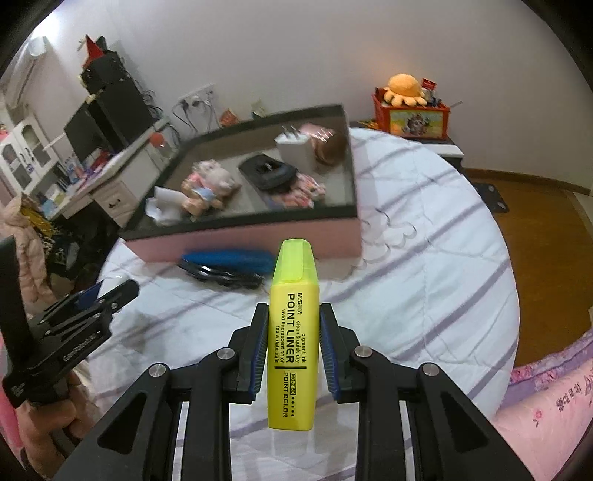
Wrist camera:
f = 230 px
depth of the surface at (323, 286) ... 185 mm
the surface at (341, 171) depth from viewpoint ... 265 mm
closer one (the surface at (466, 199), the surface at (371, 299)) ... the surface at (371, 299)
the surface at (375, 274) distance from lens ... 179 mm
the surface at (160, 371) depth ... 61 mm
